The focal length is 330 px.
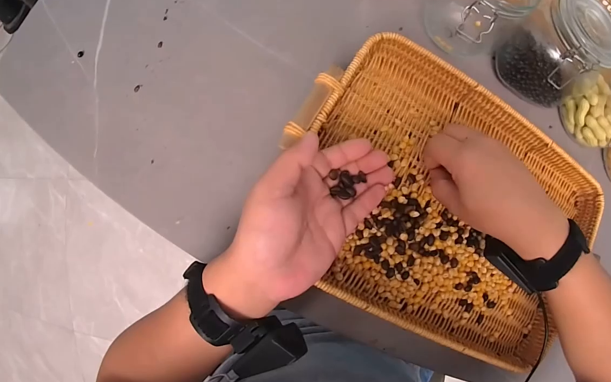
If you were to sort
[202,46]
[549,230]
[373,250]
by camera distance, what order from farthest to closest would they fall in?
1. [202,46]
2. [373,250]
3. [549,230]

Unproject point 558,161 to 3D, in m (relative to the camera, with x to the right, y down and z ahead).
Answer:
(0.296, -0.033, 0.309)

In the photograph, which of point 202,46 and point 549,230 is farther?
point 202,46

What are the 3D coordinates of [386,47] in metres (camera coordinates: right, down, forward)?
(0.082, -0.150, 0.318)

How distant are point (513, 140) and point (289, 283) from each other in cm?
30.0

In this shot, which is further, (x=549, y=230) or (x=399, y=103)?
(x=399, y=103)

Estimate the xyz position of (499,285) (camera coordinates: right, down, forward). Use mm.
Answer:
(212, 109, 314)

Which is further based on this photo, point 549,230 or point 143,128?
point 143,128

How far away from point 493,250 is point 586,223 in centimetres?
17.3

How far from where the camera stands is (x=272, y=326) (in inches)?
9.37

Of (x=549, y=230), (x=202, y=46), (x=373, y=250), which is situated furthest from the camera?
(x=202, y=46)

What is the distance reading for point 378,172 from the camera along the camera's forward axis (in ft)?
0.914

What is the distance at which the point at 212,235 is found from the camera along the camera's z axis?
327 mm

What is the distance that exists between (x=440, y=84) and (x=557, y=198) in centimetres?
21.4

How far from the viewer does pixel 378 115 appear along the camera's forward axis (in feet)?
1.091

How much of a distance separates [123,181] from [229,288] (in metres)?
0.196

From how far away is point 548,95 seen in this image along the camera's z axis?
0.322 m

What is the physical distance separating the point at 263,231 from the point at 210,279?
60mm

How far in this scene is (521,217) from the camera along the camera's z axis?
0.218m

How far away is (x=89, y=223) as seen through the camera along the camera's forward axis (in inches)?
44.88

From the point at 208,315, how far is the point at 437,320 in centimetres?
23.2

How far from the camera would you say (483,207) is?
237 millimetres

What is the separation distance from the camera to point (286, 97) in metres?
0.342
